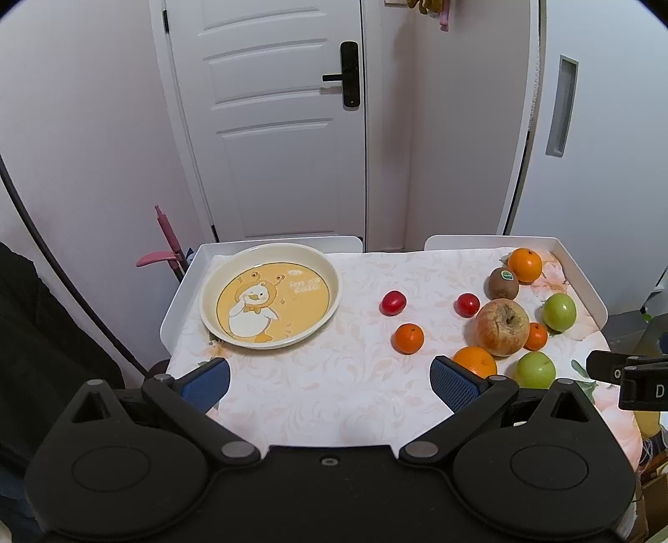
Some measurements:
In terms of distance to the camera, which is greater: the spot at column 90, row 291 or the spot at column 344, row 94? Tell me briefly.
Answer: The spot at column 344, row 94, it's more distant.
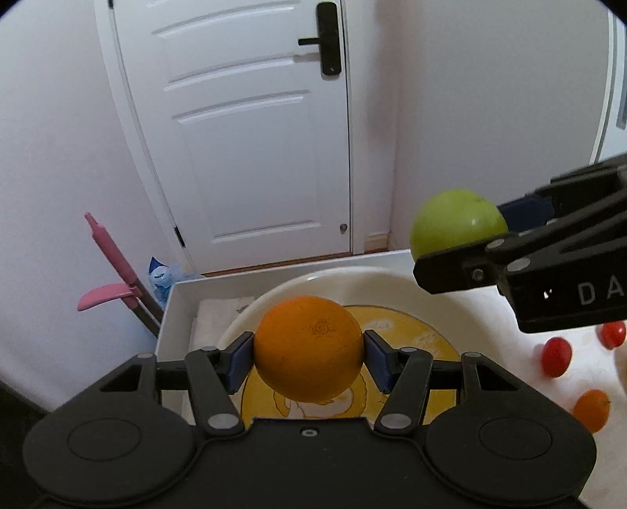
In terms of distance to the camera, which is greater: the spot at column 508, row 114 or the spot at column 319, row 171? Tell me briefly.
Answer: The spot at column 319, row 171, it's more distant.
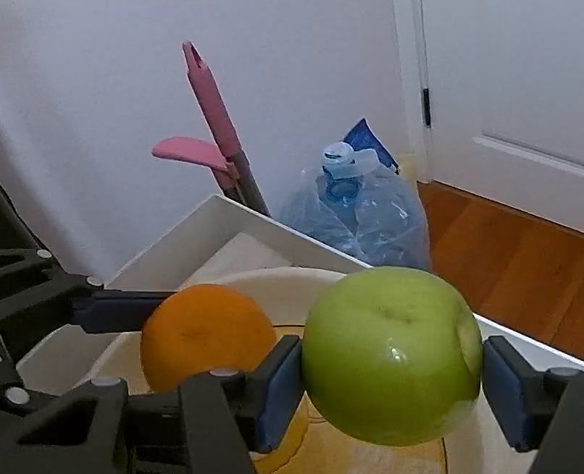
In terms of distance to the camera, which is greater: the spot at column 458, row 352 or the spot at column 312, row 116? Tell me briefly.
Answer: The spot at column 312, row 116, it's more distant.
